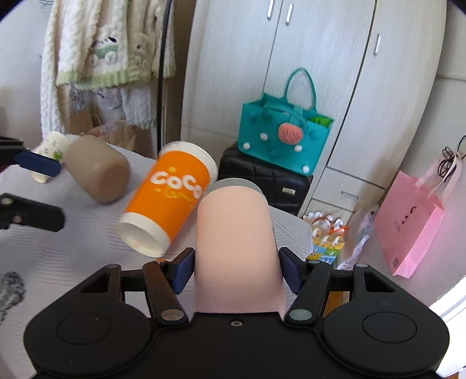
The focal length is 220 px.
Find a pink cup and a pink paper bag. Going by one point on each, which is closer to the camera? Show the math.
Pink cup: pixel (236, 270), depth ≈ 11.2 cm
Pink paper bag: pixel (407, 223), depth ≈ 53.3 cm
Depths: 11.2 < 53.3
Closer to the camera: pink cup
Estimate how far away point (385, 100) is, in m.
0.633
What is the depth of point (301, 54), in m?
0.641
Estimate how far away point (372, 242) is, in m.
0.809
